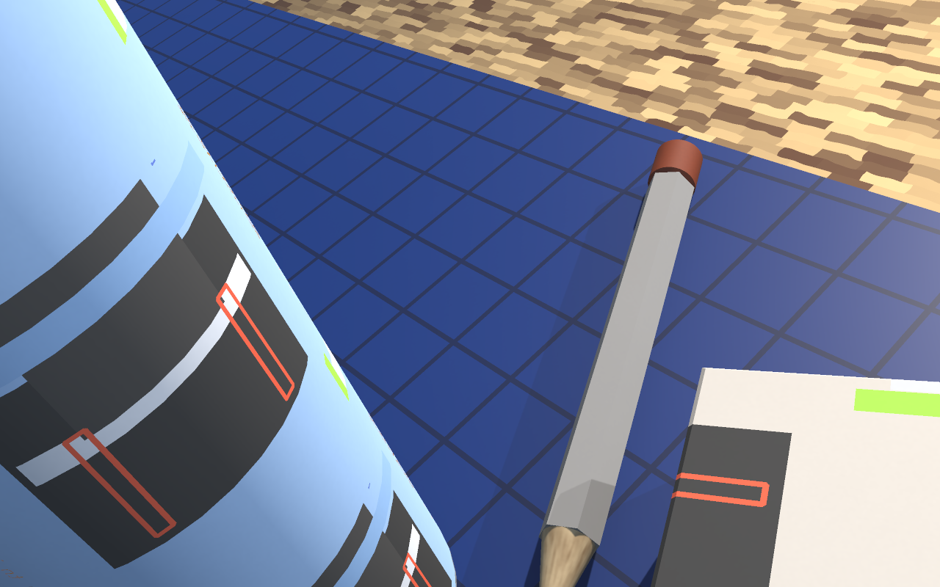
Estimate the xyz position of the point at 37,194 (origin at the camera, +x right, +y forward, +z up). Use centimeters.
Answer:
(-3.8, 8.1, 0.9)

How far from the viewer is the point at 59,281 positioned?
0.278ft

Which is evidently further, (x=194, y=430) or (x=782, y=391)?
(x=782, y=391)

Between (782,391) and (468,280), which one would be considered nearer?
(782,391)

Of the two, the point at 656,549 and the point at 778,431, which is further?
the point at 656,549

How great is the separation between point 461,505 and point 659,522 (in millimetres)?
37

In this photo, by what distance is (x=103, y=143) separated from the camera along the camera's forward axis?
0.284 feet

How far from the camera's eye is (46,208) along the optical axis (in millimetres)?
82

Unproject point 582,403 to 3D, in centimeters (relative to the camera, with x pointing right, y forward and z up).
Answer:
(2.1, 17.1, -2.0)

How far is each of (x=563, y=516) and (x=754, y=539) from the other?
0.122 ft

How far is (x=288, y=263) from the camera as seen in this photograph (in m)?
0.248

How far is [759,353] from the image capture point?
0.178 m

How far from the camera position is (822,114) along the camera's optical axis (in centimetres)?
128.0

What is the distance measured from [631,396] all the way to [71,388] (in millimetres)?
107

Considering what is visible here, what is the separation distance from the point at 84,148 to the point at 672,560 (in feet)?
0.293

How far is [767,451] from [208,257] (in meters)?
0.082

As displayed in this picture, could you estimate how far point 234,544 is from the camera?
0.358 feet

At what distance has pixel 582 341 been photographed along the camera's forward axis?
194 mm

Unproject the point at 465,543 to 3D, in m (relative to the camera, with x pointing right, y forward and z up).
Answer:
(-0.001, 0.168, -0.045)

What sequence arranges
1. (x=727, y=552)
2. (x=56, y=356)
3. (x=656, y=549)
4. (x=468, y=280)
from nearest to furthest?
(x=56, y=356), (x=727, y=552), (x=656, y=549), (x=468, y=280)

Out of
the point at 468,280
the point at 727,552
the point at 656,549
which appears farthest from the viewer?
the point at 468,280

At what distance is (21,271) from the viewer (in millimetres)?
82

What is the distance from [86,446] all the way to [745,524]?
0.275 feet
